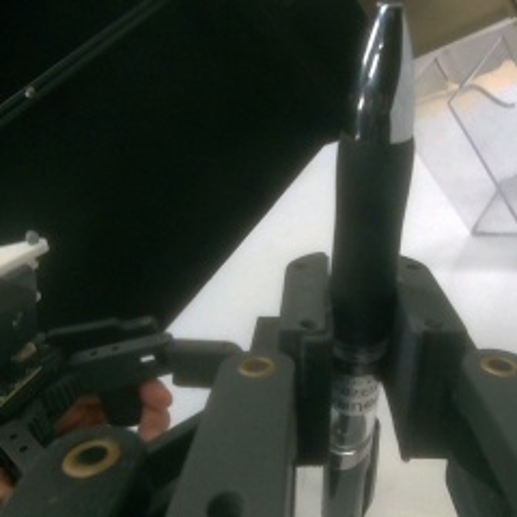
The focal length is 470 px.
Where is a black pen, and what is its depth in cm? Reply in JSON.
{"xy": [378, 136], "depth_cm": 7.3}
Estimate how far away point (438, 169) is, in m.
0.275
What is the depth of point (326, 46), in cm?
139.2
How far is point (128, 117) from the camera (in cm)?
122.3
